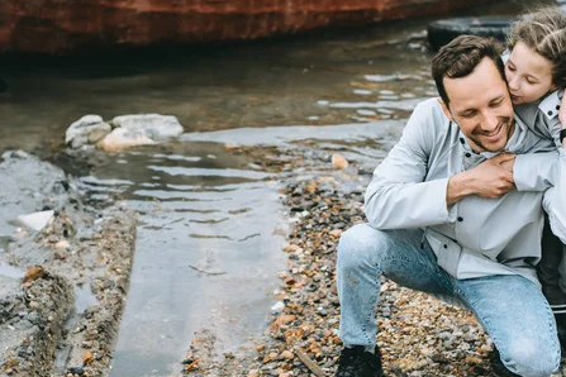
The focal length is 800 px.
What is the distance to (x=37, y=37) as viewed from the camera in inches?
359

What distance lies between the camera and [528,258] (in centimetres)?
325

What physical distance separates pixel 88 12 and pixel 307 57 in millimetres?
2740

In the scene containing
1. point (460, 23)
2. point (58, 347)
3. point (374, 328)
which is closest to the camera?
point (374, 328)

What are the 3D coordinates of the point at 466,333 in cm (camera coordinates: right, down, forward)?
(89, 71, 389)

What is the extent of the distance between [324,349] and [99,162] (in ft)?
11.7

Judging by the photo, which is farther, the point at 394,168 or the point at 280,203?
the point at 280,203

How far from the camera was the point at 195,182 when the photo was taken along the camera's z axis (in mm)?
6507

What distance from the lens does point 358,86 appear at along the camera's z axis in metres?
9.01

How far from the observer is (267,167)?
6.72 meters

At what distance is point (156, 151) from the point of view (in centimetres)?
714

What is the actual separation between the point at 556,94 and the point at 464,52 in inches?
15.7

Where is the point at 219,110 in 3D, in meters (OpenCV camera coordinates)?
(-0.64, -0.79, 8.20)

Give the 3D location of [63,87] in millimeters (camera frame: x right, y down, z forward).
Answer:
(-2442, -1123, 9017)

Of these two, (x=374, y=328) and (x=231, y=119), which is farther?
(x=231, y=119)

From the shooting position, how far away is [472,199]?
3.15 m

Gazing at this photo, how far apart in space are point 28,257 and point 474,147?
10.6 feet

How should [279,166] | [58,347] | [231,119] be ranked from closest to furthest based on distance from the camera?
[58,347] → [279,166] → [231,119]

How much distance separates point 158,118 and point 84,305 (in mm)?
3237

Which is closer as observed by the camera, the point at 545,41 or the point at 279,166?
the point at 545,41

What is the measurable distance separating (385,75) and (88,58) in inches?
140

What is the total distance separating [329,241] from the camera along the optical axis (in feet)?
17.2

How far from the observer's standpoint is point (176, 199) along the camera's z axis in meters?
6.22
